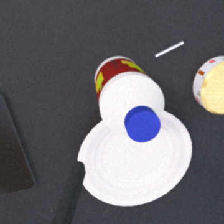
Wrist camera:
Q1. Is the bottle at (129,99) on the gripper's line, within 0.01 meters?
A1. no

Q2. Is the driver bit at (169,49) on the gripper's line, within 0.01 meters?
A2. no

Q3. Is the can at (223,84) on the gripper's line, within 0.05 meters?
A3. no

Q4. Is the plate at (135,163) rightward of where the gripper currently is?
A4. no

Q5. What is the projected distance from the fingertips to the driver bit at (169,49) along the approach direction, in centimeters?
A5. About 21.9 centimeters, forward only.

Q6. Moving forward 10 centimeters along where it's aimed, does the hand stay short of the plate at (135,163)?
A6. yes

